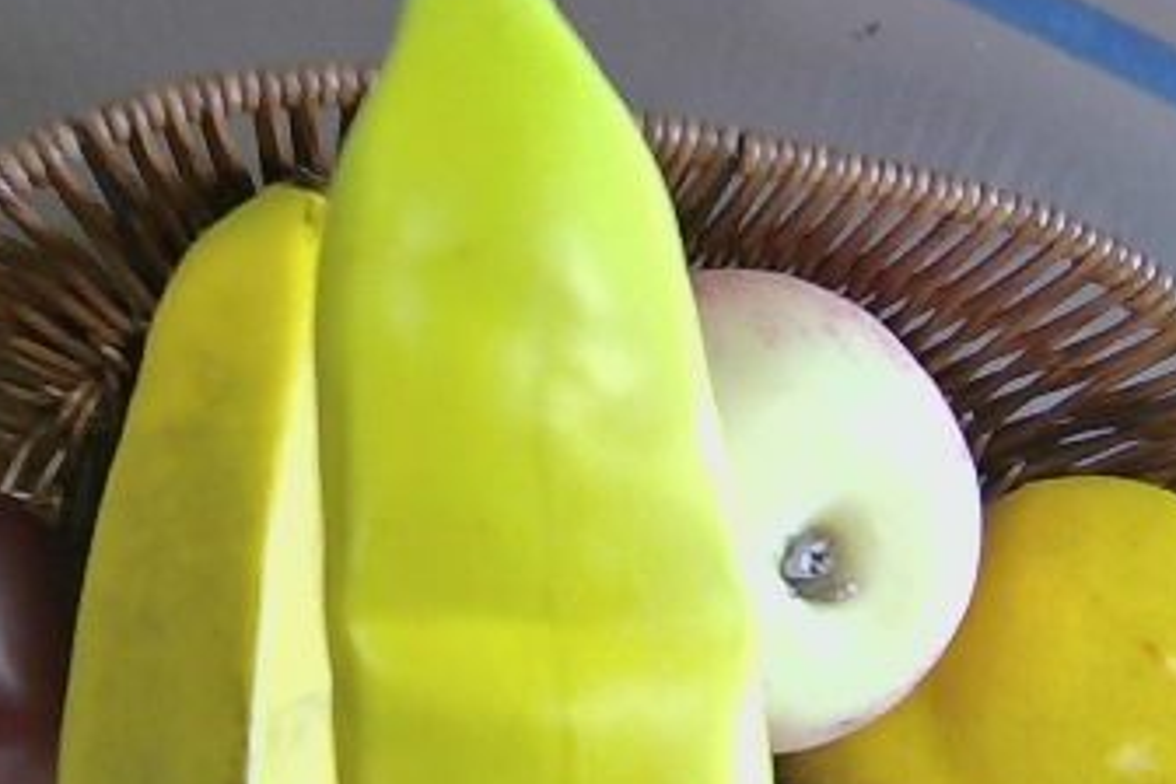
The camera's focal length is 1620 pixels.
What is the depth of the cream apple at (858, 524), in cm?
26.0
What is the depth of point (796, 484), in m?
0.25
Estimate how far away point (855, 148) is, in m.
0.32
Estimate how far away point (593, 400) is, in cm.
11.6
